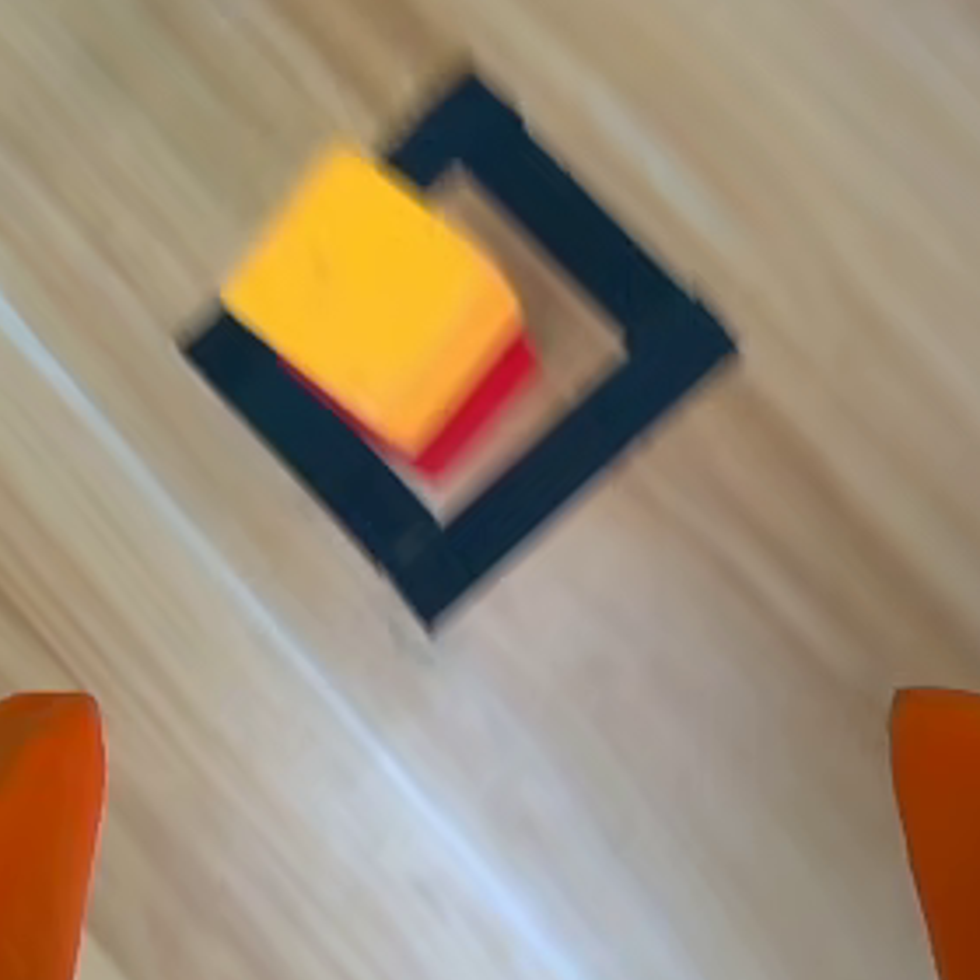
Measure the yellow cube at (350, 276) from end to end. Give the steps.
Physical size ≈ 5.4 cm
Edges: (276, 215), (478, 383)
Size in pixels = √((478 - 276)² + (383 - 215)²) = 263 px
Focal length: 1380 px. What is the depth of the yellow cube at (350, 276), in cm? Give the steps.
Depth = focal length · physical size / size in pixels = 1380 · 5.4 / 263 = 28.3 cm
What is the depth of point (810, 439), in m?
0.32
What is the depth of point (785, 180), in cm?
32.6
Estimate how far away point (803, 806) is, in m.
0.32
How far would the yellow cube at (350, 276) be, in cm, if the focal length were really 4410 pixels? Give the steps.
Depth = focal length · physical size / size in pixels = 4410 · 5.4 / 263 = 90.5 cm
